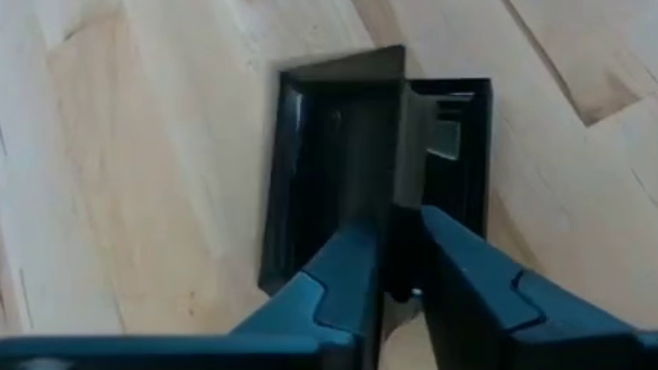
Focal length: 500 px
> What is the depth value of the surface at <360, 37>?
17.4cm
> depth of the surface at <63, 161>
21.6cm
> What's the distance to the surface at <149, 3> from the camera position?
21.1cm
